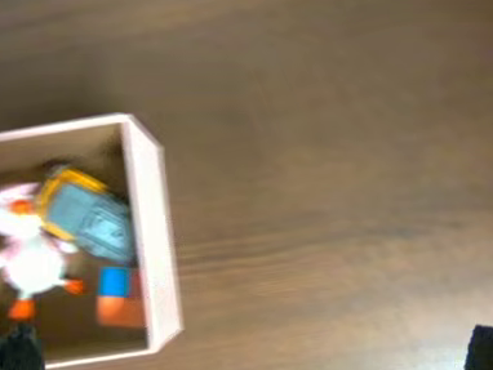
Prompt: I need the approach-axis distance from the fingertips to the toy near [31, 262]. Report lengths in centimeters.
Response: 24.6 cm

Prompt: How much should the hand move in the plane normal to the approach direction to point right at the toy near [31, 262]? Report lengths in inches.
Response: Left: 7.7 in and down: 5.5 in

